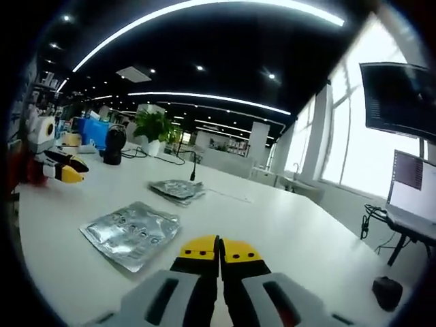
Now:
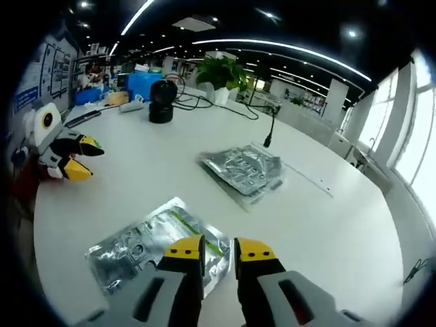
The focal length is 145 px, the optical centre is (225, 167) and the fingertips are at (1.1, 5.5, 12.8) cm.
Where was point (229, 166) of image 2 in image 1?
[168, 187]
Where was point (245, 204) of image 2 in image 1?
[181, 203]
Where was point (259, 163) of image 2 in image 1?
[188, 185]
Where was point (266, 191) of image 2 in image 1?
[194, 197]
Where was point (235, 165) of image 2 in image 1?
[172, 187]
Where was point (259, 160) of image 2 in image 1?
[188, 185]
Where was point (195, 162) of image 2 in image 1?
[145, 187]
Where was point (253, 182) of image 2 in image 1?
[185, 193]
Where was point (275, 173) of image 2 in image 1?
[199, 189]
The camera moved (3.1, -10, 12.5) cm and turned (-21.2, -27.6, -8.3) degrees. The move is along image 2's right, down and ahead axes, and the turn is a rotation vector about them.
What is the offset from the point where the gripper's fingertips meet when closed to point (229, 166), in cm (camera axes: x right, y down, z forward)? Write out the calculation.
Same point in image 1: (168, 187)
Lens distortion: small
With the camera's turn undone = (168, 187) rotated by (21.2, 27.6, 8.3) degrees = (242, 129)
Shift in y = 129 - 166 = -37 px
Pixels from centre = 129 - 167 = -38 px
Depth = (focal length · move down - pixels from centre · move ahead) / shift = (145 · (-10) - (-38) · 12.5) / (-37) = (-1450 - (-475)) / (-37) = -975 / (-37) = 26.4 cm
Right of the camera = (x - centre x) · depth / focal length = (229 - 225) · 26.4 / 145 = 0.7 cm
Down from the camera = (y - centre y) · depth / focal length = (166 - 167) · 26.4 / 145 = -0.2 cm
From the fingertips = (right, down, depth) - fingertips = (0.7, -0.2, 26.4) - (1.1, 5.5, 12.8) = (-0.4, -5.7, 13.6) cm
Between the fingers? no
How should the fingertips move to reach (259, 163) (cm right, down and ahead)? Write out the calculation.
Same point in image 1: (188, 185)
Lens distortion: small
With the camera's turn undone = (188, 185) rotated by (21.2, 27.6, 8.3) degrees = (262, 129)
Shift in y = 129 - 163 = -34 px
Pixels from centre = 129 - 167 = -38 px
Depth = (focal length · move down - pixels from centre · move ahead) / shift = (145 · (-10) - (-38) · 12.5) / (-34) = (-1450 - (-475)) / (-34) = -975 / (-34) = 28.7 cm
Right of the camera ≈ 7.0 cm
Down from the camera ≈ -0.9 cm
From the fingertips = (right, down, depth) - fingertips = (7.0, -0.9, 28.7) - (1.1, 5.5, 12.8) = (5.9, -6.4, 15.9) cm
Between the fingers? no
